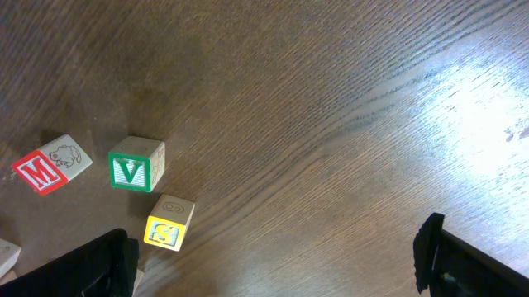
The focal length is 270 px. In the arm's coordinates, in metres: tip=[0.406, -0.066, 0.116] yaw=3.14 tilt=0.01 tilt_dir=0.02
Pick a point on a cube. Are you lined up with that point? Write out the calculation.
Cube: at (169, 218)
Going straight down, the gripper lands at: (265, 126)
Error right in the image ≈ -0.075 m
Error up in the image ≈ -0.068 m
Image right, in the arm's axes = (cos(yaw), sin(yaw)) = (cos(3.14), sin(3.14)) = (-1.000, 0.002)
Image up, in the arm's axes = (-sin(yaw), cos(yaw)) = (-0.002, -1.000)
Move = error right × image right + error up × image up = -0.075 × (-1.000, 0.002) + (-0.068) × (-0.002, -1.000) = (0.075, 0.068) m
Goal = tip + move = (0.406, -0.066) + (0.075, 0.068) = (0.481, 0.002) m
Distance to move = √(0.075² + 0.068²) = 0.101 m
Lined up (within 0.02 m)? 0.101 ≥ 0.02, so no
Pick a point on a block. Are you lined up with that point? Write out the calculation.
Block: at (136, 157)
Going straight down, the gripper lands at: (265, 126)
Error right in the image ≈ -0.090 m
Error up in the image ≈ -0.012 m
Image right, in the arm's axes = (cos(yaw), sin(yaw)) = (cos(3.14), sin(3.14)) = (-1.000, 0.002)
Image up, in the arm's axes = (-sin(yaw), cos(yaw)) = (-0.002, -1.000)
Move = error right × image right + error up × image up = -0.090 × (-1.000, 0.002) + (-0.012) × (-0.002, -1.000) = (0.090, 0.012) m
Goal = tip + move = (0.406, -0.066) + (0.090, 0.012) = (0.496, -0.054) m
Distance to move = √(0.090² + 0.012²) = 0.091 m
Lined up (within 0.02 m)? 0.091 ≥ 0.02, so no
